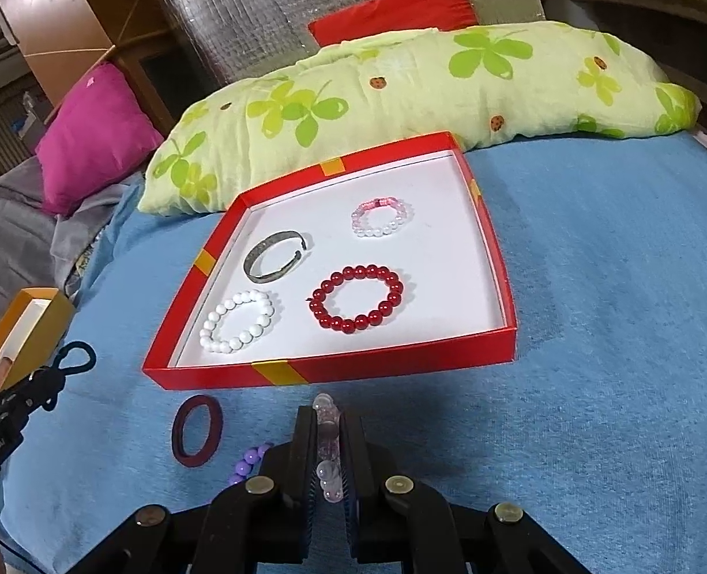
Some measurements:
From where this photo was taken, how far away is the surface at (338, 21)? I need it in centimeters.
roughly 73.4 centimeters

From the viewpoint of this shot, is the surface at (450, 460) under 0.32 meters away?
yes

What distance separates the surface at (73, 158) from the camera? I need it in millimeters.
roughly 641 millimeters

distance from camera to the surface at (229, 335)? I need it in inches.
roughly 10.7 inches

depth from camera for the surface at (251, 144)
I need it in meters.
roughly 0.431 meters

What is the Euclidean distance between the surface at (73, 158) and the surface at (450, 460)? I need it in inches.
roughly 38.7 inches

